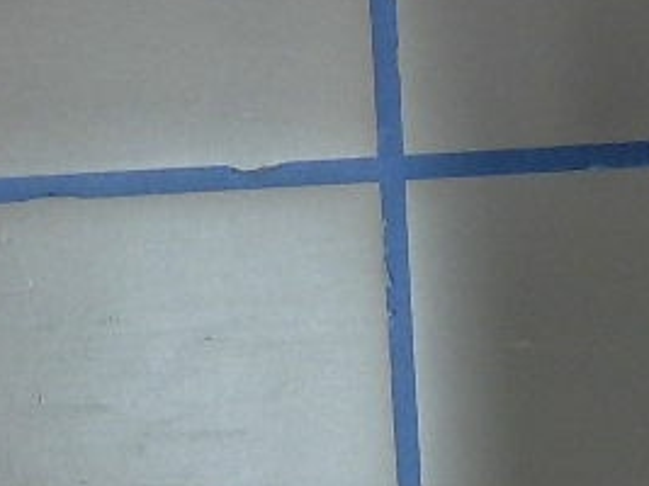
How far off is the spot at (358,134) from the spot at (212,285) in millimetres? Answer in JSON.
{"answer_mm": 83}

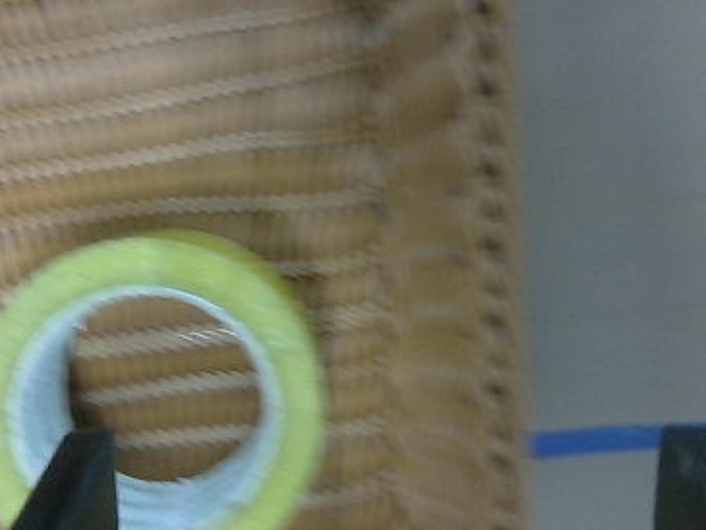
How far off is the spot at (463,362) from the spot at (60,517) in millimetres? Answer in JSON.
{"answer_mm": 181}

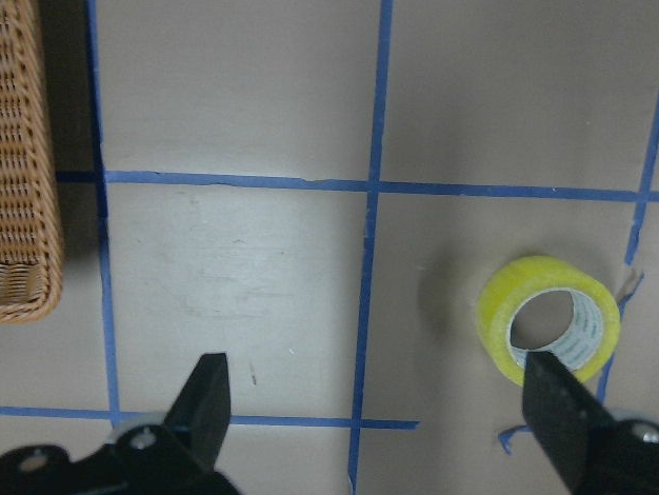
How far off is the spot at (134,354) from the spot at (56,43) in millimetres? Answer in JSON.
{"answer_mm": 277}

